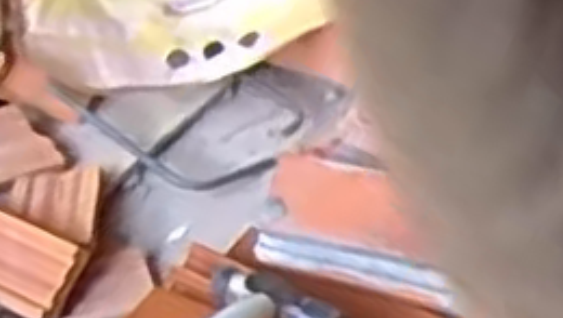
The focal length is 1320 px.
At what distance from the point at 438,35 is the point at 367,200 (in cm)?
55.3

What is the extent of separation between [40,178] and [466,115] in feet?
2.153

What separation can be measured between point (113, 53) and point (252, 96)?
126 millimetres

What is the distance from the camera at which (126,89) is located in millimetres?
1018

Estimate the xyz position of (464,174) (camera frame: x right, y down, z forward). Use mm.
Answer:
(56, 5, 403)

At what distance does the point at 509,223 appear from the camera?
415 mm

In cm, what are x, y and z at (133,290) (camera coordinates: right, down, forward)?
(-10.5, 9.4, 94.1)

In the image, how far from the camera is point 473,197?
0.408 metres

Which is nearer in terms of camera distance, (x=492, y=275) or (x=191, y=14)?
(x=492, y=275)

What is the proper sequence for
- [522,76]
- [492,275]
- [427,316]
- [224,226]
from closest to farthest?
[522,76] → [492,275] → [427,316] → [224,226]

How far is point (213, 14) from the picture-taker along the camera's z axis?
1.033m

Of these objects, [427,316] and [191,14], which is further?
[191,14]

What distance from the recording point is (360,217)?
3.007 feet

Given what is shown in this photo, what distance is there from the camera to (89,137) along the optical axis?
3.434ft

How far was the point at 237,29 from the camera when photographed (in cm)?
101.6

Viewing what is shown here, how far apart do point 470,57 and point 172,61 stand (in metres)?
0.663

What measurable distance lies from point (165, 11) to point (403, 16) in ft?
2.304

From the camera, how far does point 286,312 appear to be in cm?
83.1

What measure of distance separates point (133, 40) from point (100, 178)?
11.1 cm

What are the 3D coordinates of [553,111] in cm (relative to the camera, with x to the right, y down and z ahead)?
(8.1, -1.4, 38.8)

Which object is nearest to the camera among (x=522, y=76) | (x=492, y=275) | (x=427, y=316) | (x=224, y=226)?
(x=522, y=76)

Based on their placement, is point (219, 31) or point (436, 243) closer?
point (436, 243)

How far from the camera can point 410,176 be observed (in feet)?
1.319
